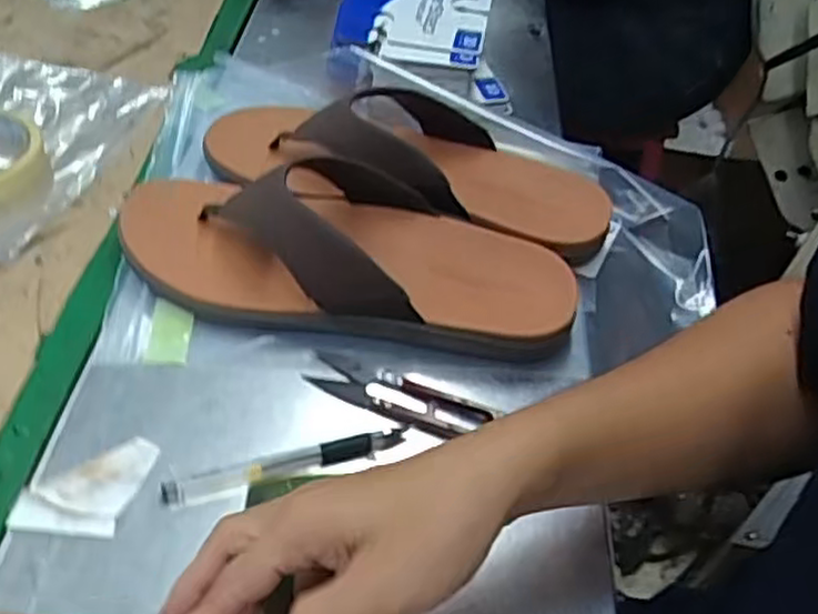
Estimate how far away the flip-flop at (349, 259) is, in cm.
49.3
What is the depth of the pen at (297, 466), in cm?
41.4
